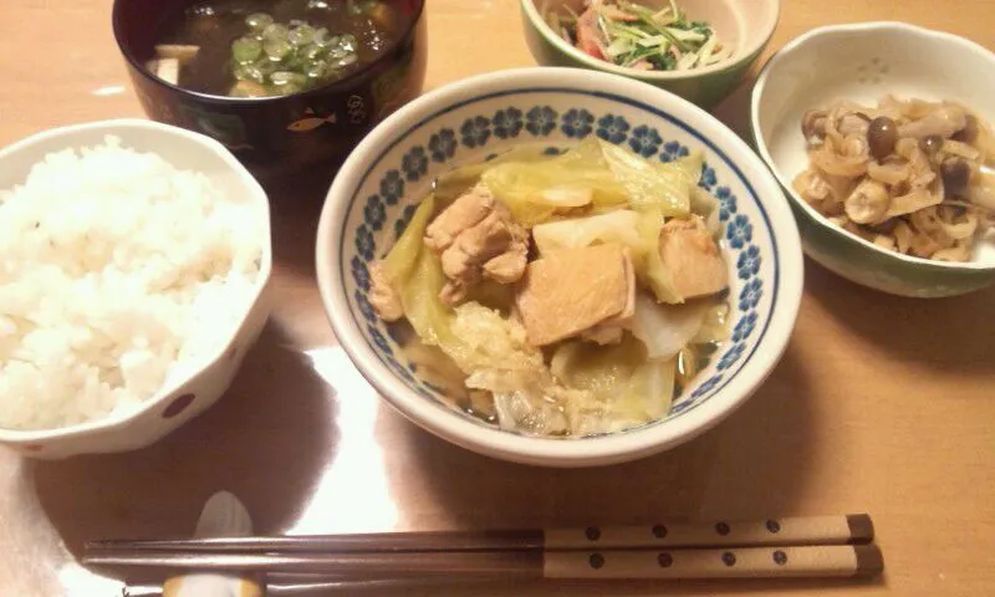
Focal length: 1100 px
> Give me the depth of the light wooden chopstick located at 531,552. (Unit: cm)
Approximately 32.2 centimeters
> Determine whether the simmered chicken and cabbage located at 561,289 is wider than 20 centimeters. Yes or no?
No
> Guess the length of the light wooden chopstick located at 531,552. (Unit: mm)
Approximately 231 millimeters
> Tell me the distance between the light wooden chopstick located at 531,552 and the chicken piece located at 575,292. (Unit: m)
Approximately 0.077 meters
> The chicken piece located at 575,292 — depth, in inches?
Approximately 13.0 inches
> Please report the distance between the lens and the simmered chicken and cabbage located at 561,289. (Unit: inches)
Approximately 13.2 inches
